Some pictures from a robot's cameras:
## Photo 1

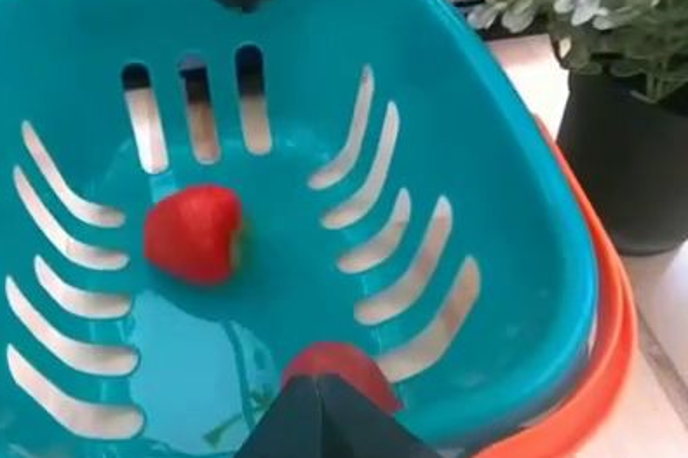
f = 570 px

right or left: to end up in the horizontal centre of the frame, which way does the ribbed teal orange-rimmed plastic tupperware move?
Right
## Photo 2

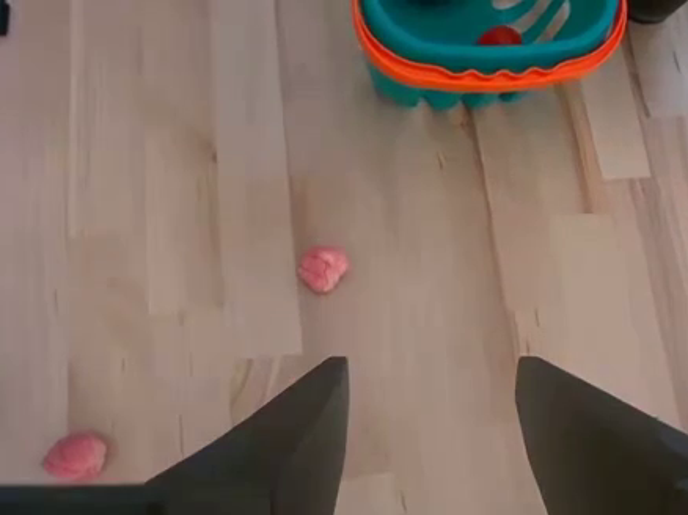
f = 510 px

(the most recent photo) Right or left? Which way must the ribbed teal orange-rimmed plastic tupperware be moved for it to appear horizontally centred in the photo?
Left
